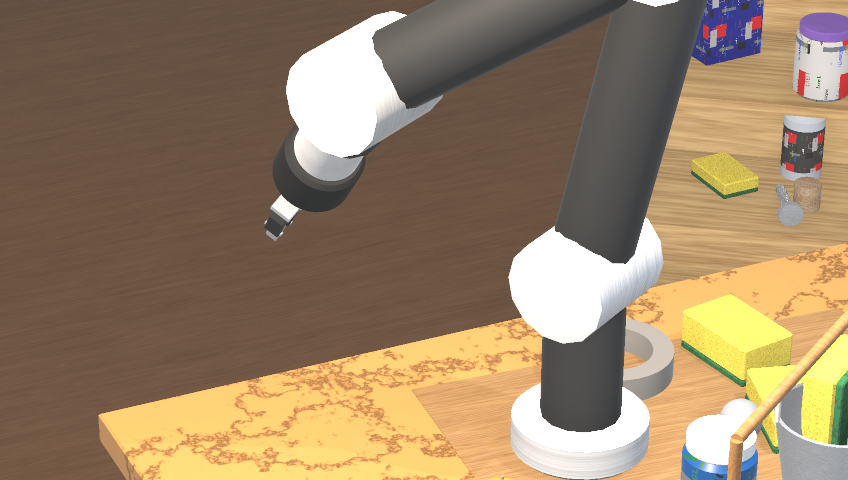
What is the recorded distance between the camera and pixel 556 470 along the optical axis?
2.313m

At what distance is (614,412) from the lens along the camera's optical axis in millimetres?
2325

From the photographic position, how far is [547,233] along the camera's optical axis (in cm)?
226.0

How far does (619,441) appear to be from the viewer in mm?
2308

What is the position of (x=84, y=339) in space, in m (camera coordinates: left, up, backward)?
(0.531, -0.156, -4.285)

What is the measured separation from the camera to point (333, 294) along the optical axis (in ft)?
14.494

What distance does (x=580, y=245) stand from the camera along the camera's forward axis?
7.322 feet

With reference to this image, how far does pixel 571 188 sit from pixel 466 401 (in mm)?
288

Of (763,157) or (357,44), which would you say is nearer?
(357,44)

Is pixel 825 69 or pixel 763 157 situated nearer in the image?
pixel 825 69

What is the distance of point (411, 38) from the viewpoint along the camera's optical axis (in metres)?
2.168

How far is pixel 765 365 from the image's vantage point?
8.062ft

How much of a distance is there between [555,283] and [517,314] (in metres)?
2.124

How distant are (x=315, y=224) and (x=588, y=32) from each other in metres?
0.950

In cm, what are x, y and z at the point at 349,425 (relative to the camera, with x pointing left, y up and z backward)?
(6.5, -16.2, -239.2)

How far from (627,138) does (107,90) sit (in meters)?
3.023

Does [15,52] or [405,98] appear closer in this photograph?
[405,98]
